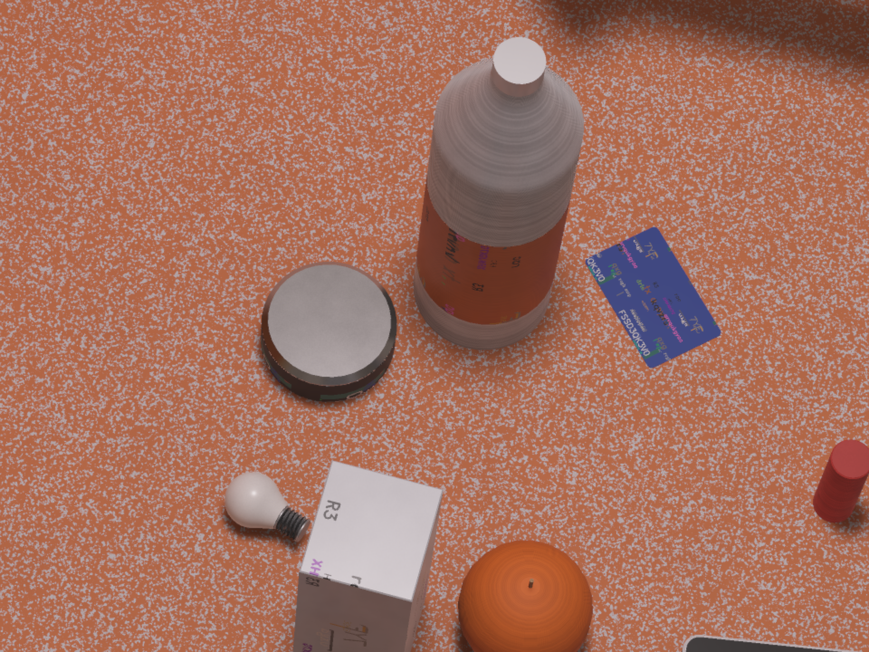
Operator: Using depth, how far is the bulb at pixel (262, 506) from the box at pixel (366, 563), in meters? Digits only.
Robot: 0.19
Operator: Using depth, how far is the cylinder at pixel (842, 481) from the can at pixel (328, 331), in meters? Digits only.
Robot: 0.33
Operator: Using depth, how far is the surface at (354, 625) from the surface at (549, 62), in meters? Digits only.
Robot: 0.47
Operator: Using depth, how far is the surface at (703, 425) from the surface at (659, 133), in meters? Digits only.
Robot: 0.21
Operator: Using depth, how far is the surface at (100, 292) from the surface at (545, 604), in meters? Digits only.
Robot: 0.37
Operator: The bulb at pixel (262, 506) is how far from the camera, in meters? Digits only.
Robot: 2.40
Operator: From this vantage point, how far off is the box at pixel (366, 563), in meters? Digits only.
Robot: 2.23
